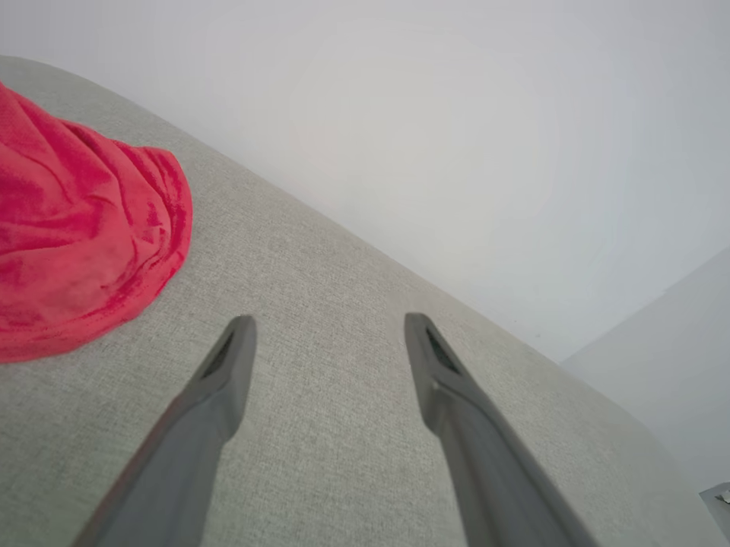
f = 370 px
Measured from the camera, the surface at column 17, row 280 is 16 centimetres away.
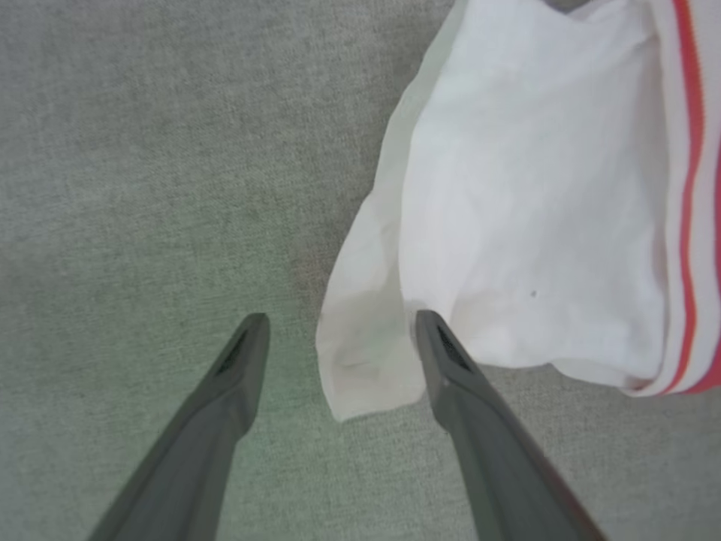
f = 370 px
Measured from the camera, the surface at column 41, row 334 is 12 centimetres away.
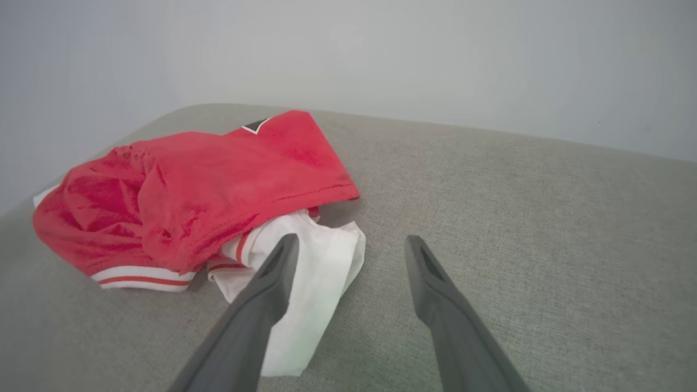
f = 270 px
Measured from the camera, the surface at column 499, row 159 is 28 centimetres away.
